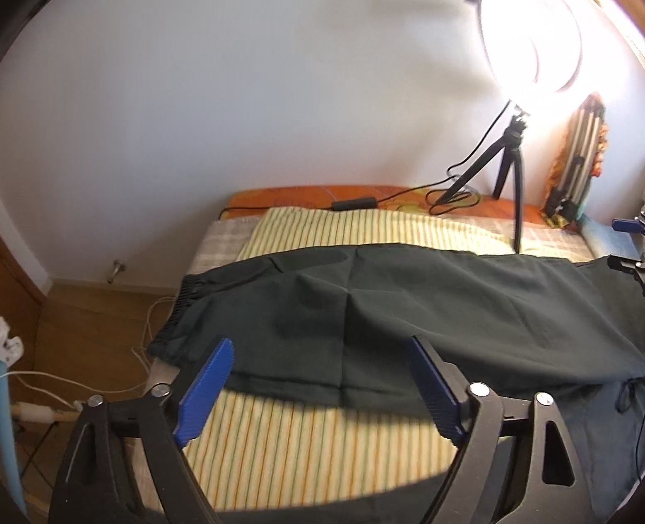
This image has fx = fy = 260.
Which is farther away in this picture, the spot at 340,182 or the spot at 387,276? Farther: the spot at 340,182
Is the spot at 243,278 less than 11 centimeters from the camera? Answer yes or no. No
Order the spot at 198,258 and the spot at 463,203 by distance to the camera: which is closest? The spot at 198,258, by the look of it.
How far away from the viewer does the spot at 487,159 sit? The depth is 30.1 centimeters.
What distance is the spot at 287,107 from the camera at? I'd estimate 33.2 centimeters.
